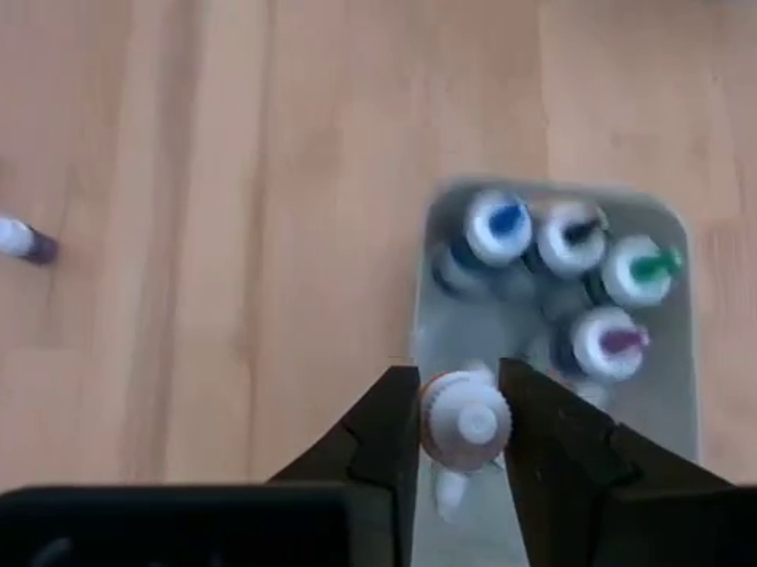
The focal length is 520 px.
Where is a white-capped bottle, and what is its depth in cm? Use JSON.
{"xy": [489, 245], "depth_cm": 23.2}
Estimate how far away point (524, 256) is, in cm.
25.3
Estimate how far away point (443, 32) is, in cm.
36.7
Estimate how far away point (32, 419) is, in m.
0.29
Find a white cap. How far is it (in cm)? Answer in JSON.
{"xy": [2, 230], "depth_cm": 26.7}
